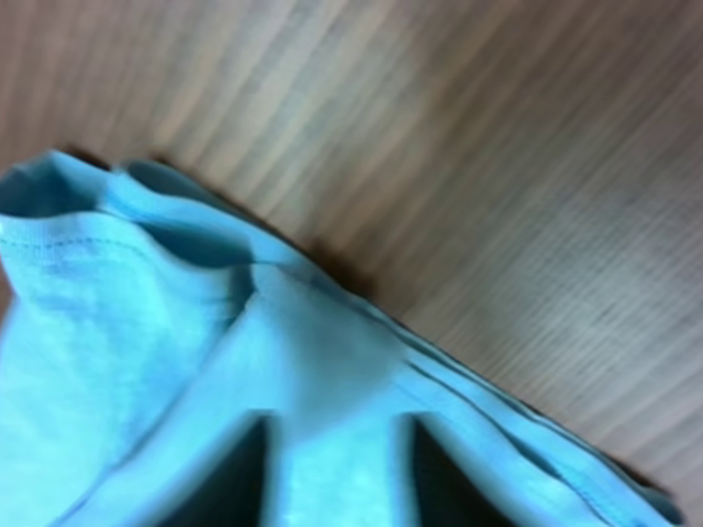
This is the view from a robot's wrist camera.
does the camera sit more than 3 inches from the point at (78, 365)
Yep.

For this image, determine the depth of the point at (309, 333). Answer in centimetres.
Depth: 14 centimetres.

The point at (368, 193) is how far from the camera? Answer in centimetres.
The point at (368, 193) sits about 14 centimetres away.

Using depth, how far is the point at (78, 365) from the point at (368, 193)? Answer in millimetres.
Around 103 millimetres, point to point.

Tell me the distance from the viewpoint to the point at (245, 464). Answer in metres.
That's 0.07 metres.

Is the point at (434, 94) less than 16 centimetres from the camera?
Yep.

